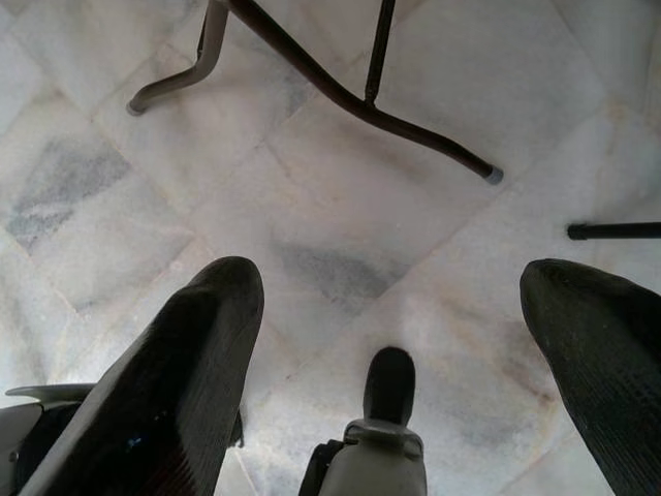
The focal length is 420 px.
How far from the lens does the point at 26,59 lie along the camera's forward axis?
0.829 meters

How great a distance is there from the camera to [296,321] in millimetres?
668

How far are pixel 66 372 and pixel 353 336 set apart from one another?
19.80 inches

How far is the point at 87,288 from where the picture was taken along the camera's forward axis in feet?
2.396

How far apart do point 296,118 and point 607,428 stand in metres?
0.692

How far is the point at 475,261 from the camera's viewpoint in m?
0.643

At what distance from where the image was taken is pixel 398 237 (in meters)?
0.661

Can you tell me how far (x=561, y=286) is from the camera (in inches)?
3.41

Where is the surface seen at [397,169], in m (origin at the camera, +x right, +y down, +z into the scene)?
(0.109, -0.123, 0.674)

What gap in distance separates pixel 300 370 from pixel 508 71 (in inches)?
23.19

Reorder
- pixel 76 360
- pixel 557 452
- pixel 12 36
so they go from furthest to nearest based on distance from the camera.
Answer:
pixel 12 36
pixel 76 360
pixel 557 452

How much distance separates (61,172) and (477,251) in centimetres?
75.5

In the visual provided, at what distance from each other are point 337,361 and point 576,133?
0.519 metres

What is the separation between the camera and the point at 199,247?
0.707 m

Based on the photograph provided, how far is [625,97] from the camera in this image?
64.8 centimetres

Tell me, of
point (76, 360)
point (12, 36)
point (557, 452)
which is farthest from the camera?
point (12, 36)

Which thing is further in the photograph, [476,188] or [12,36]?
[12,36]

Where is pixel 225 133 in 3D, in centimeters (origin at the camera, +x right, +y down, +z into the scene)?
(-18.2, -19.6, 72.6)

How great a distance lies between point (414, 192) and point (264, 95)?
0.311 m

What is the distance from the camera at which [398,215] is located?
66.5 centimetres

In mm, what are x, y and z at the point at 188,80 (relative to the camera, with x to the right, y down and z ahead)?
(-200, -234, 585)

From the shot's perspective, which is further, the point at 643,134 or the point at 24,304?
the point at 24,304

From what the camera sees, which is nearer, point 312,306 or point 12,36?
point 312,306
